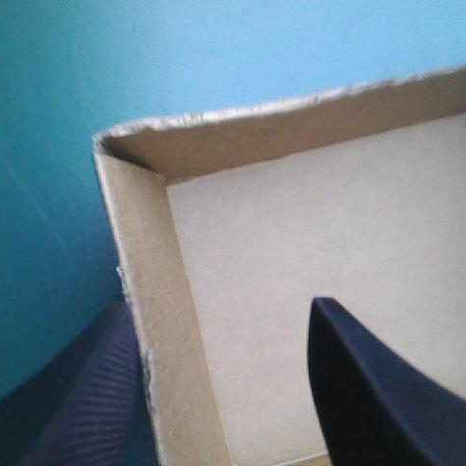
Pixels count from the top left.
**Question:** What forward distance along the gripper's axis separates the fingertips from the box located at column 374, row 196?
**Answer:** 18.0cm.

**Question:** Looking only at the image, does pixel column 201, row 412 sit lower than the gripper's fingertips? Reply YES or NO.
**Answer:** YES.

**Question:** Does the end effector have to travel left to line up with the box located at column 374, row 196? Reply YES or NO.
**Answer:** NO.

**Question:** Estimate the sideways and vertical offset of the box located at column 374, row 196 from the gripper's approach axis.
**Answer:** Right: 9.6cm; down: 2.6cm.

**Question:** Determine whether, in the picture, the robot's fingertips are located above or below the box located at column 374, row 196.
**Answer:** Below.

